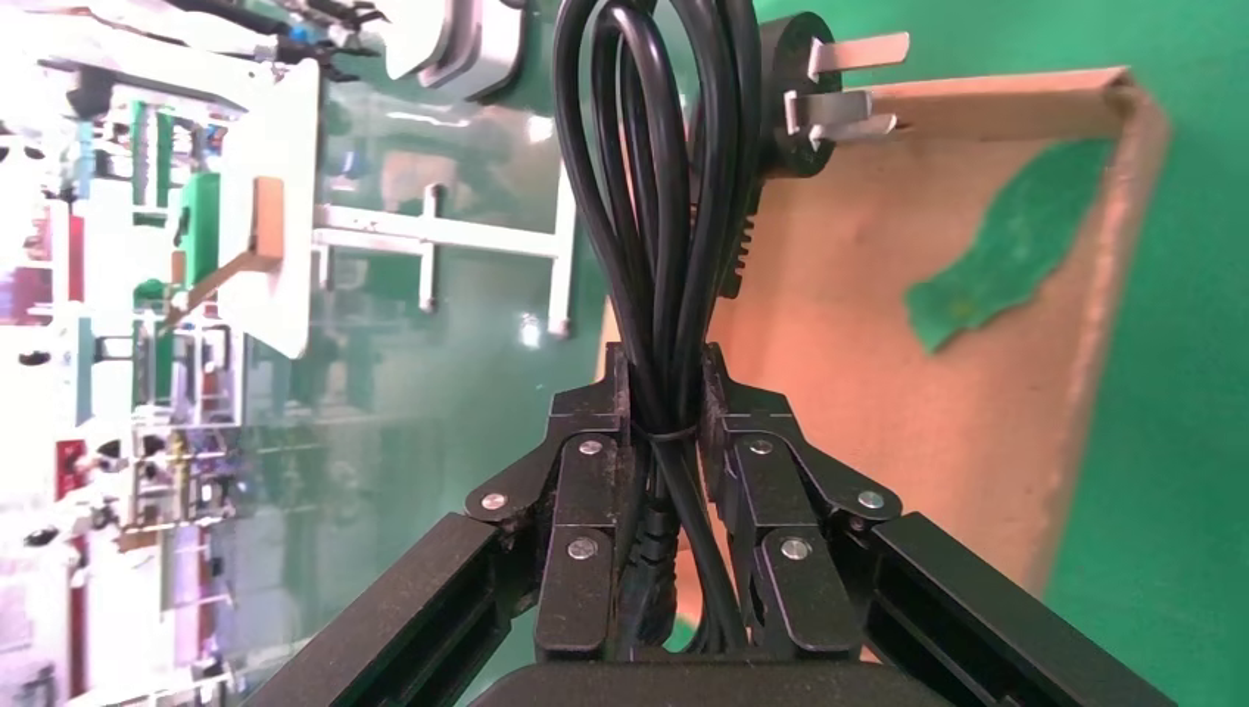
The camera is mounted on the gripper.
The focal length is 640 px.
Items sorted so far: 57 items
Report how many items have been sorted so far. 57 items
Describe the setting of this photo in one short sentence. It is a bright indoor workspace with a shiny green floor.
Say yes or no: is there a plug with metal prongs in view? Yes
I'd like to know the width of the green scrap @ <1008, 251>. In cm, please. Tell me briefly. I'd estimate 3.4 centimeters.
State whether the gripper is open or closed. Closed around something
